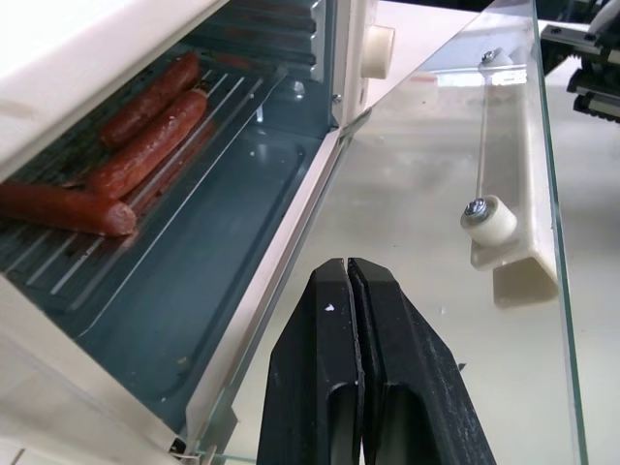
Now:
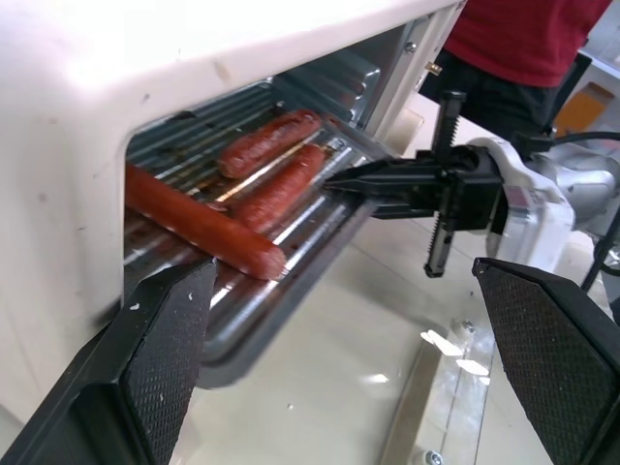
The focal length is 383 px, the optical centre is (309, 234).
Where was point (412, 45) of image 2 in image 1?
out of view
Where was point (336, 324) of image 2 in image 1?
hidden
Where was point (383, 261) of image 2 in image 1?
[405, 197]
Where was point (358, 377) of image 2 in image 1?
hidden
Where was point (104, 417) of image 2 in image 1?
on the gripper
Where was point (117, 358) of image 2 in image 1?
on the gripper
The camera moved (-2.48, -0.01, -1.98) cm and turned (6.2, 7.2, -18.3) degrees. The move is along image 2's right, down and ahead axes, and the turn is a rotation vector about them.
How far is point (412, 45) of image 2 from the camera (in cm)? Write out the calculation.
In image 1: out of view, so can't triangulate
Depth by eye ≈ 25.1 cm
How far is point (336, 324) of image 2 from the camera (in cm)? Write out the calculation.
In image 1: hidden, so can't triangulate
Depth by eye ≈ 26.5 cm
